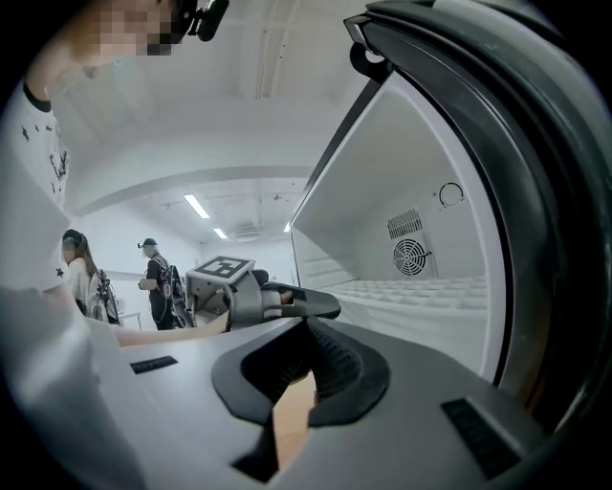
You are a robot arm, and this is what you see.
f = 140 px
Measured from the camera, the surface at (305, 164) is 57 inches away.
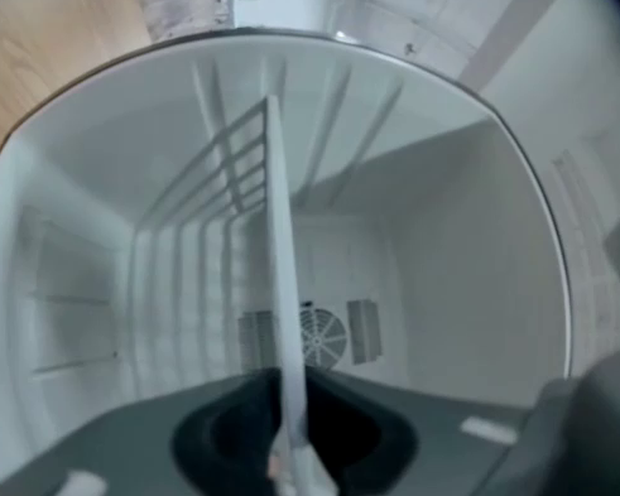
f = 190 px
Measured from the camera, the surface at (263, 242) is 9 inches away.
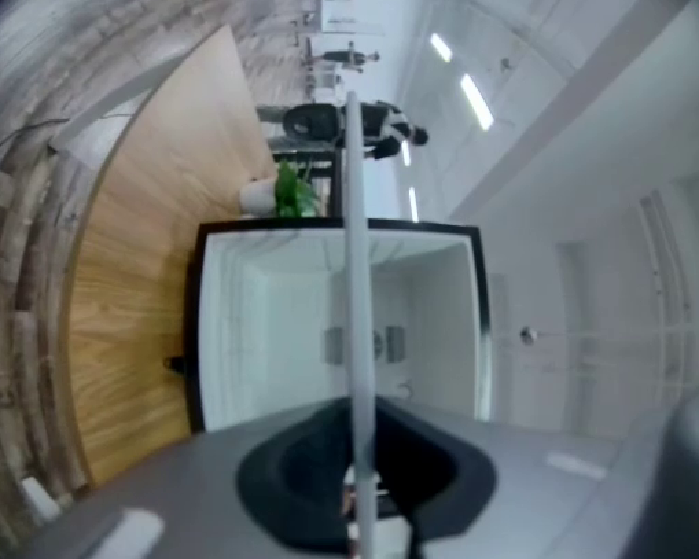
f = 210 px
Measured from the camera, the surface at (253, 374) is 15 inches away.
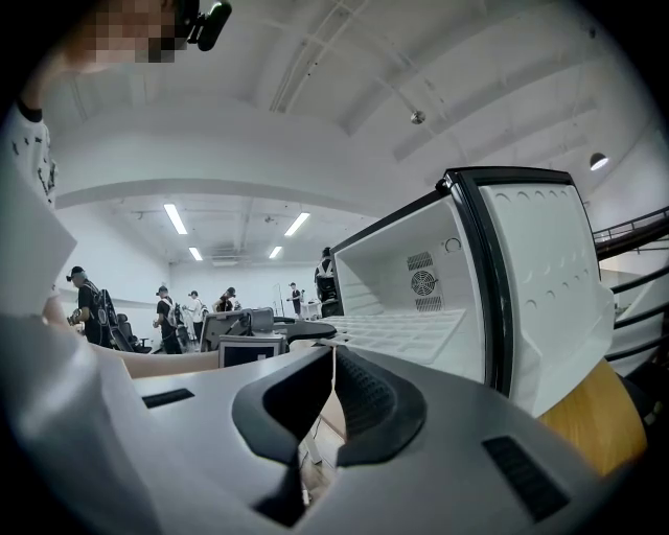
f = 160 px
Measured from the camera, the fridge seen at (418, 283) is 19 inches away.
